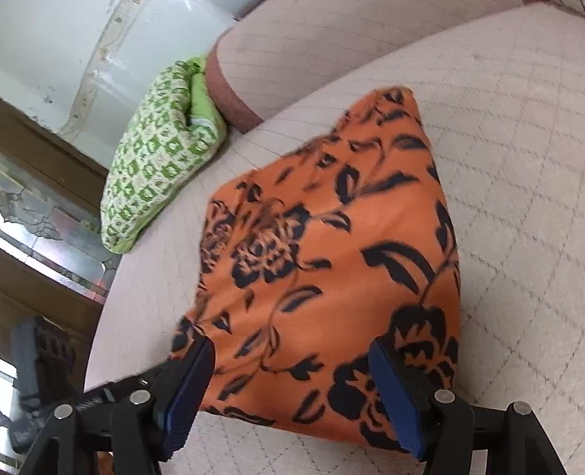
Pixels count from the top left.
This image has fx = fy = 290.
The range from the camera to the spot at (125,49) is 0.75 m.
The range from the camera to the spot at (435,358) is 0.11 m.
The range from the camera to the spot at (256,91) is 0.56 m.
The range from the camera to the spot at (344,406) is 0.12 m.
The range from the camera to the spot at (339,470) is 0.14 m.
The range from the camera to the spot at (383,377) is 0.09 m.
